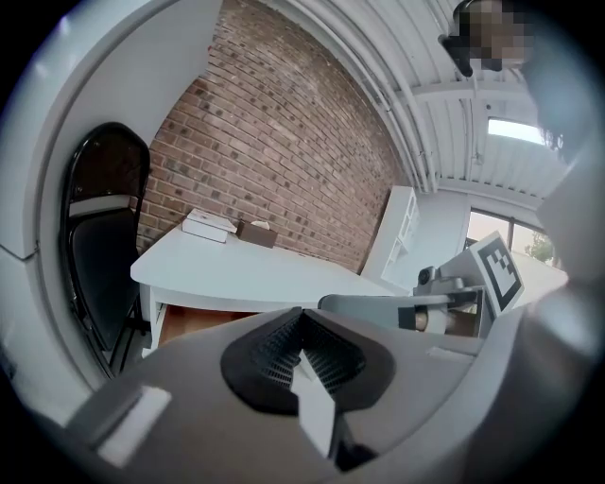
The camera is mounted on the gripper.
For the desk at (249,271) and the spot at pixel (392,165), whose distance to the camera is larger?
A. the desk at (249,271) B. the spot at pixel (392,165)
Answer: B. the spot at pixel (392,165)
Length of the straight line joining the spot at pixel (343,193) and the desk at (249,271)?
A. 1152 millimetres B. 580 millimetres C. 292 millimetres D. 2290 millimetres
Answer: A. 1152 millimetres
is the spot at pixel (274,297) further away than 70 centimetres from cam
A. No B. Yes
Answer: A. No
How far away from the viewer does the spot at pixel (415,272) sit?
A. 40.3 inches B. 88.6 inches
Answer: B. 88.6 inches
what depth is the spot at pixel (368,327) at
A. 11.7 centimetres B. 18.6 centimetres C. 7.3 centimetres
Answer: C. 7.3 centimetres
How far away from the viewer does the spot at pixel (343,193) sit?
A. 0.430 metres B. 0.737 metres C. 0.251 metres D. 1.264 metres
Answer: D. 1.264 metres
